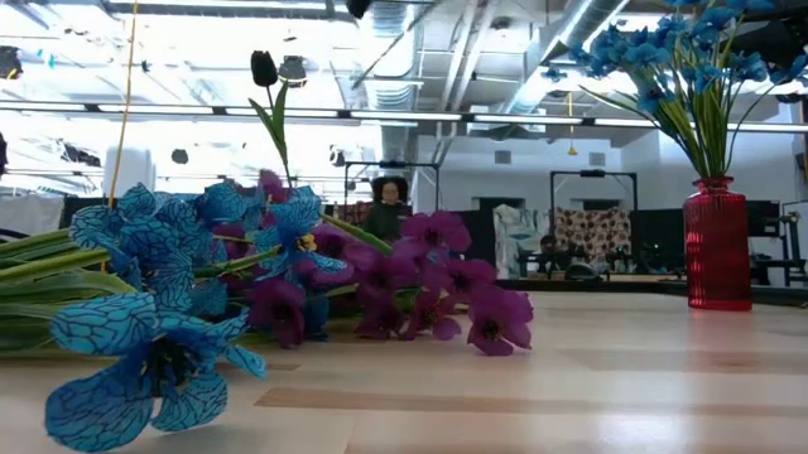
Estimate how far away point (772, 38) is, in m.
0.444
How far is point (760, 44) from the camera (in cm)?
44.4
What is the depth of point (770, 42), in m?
0.443
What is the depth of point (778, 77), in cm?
48.6
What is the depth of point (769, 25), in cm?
44.9
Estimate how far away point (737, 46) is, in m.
0.447
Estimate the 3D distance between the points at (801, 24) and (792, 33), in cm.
1.0
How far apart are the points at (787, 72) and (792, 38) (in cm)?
4.1
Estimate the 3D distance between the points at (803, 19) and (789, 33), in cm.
2.0
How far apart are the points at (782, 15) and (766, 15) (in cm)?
1.2
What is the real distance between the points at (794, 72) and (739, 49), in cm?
7.9
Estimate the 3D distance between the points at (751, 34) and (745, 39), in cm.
1.0
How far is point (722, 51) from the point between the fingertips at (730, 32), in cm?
2.4
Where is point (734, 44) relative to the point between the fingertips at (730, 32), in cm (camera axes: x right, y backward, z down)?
1.8, -1.7, 0.6
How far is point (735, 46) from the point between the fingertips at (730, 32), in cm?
2.6
